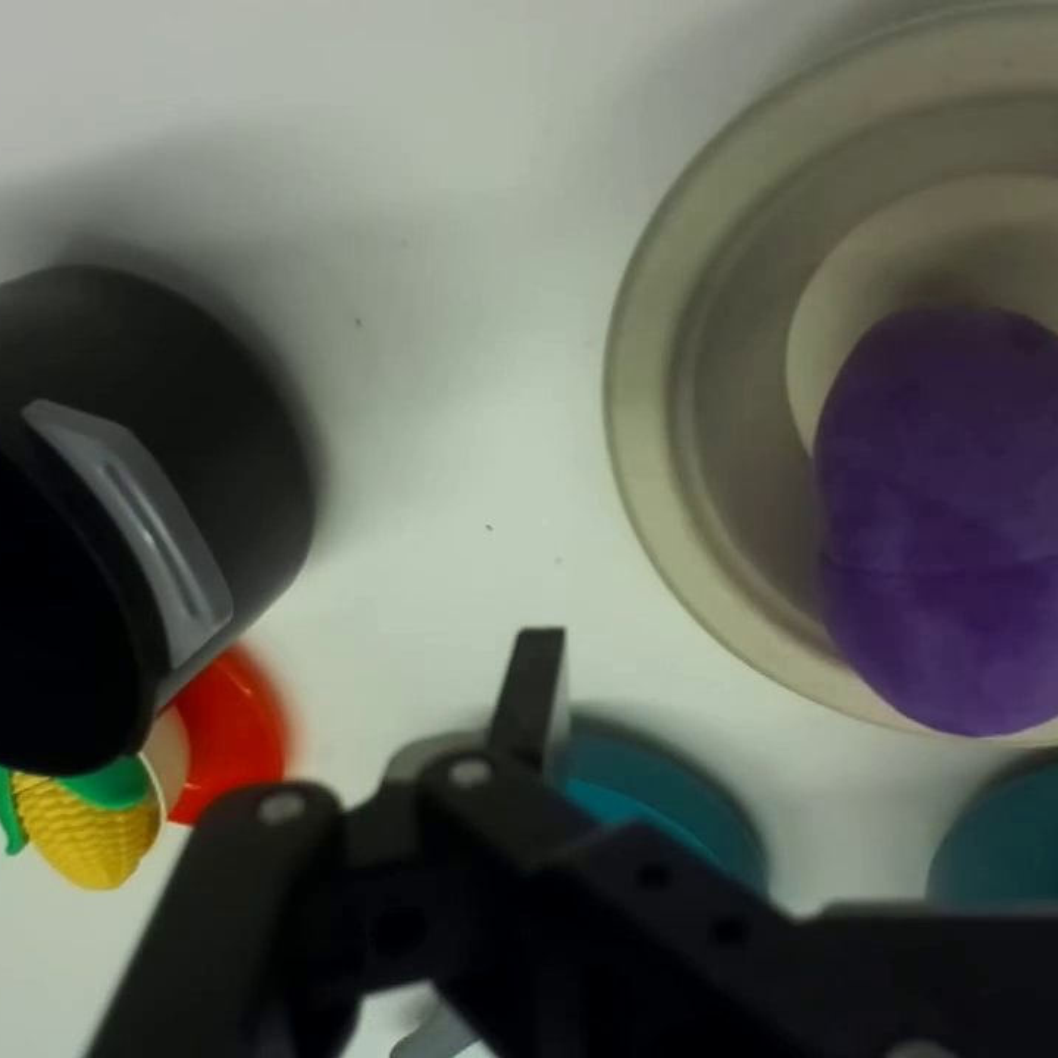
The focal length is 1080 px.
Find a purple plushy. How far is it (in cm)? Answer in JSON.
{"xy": [979, 472], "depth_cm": 18.7}
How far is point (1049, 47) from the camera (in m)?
0.176
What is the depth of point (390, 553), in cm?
31.5
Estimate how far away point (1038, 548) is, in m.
0.187
